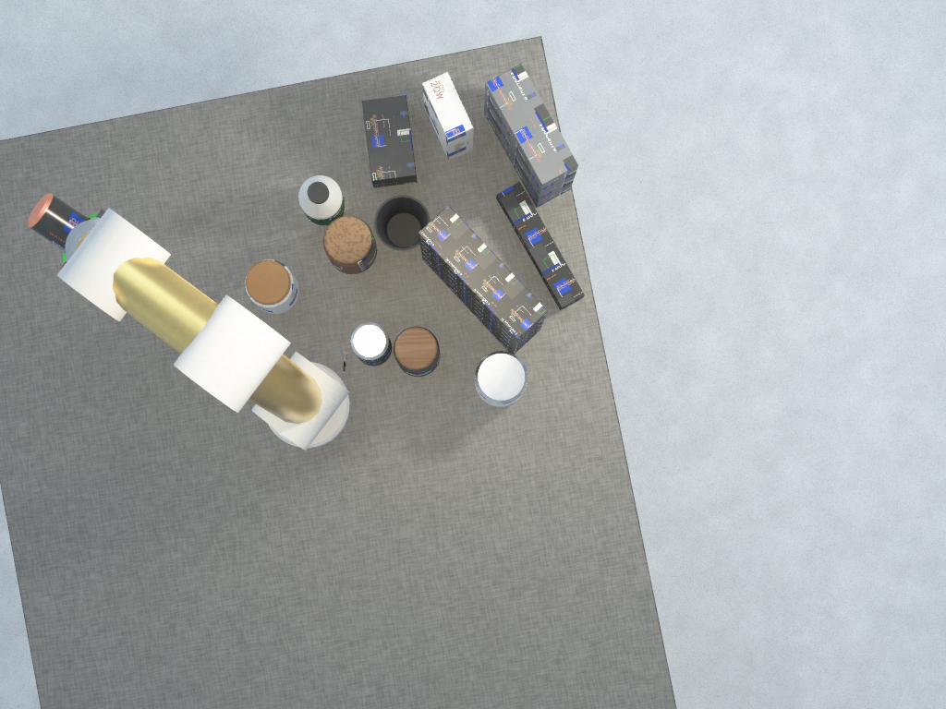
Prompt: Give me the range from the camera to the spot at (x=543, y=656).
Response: 10.0 ft

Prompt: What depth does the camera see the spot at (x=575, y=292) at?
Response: 10.0 ft

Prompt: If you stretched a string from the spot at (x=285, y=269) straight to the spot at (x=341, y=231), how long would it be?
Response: 0.3 ft

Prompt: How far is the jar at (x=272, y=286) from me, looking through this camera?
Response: 9.7 ft

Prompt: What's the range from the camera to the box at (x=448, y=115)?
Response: 9.6 ft

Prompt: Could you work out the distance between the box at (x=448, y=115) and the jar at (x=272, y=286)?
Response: 1.1 ft

